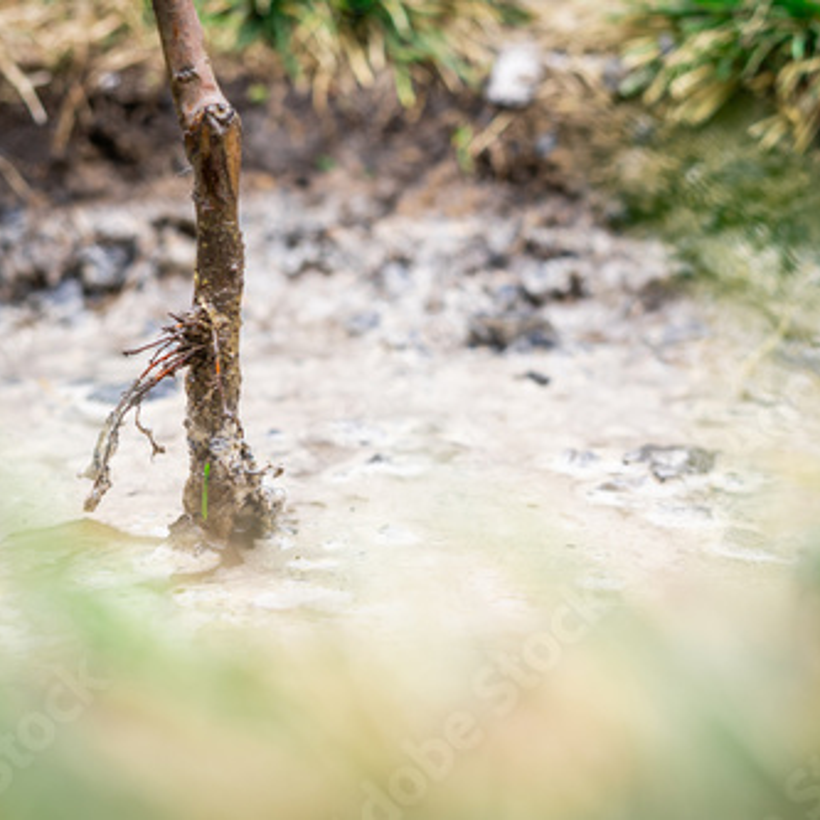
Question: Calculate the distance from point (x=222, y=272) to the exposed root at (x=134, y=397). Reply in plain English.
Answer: The exposed root at (x=134, y=397) lies at a distance from point (x=222, y=272) of about 2.6 inches.

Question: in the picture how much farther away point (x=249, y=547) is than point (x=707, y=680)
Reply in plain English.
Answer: How much farther point (x=249, y=547) is than point (x=707, y=680) from the camera: 10.8 inches.

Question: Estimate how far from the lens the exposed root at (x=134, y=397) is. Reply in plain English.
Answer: The exposed root at (x=134, y=397) is at a depth of 25.0 inches.

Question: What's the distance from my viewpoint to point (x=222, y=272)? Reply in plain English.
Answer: Point (x=222, y=272) appears at a camera distance of 25.0 inches.

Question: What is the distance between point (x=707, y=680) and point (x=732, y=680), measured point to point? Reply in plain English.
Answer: The estimated distance from point (x=732, y=680) to point (x=707, y=680) is 0.3 inches.

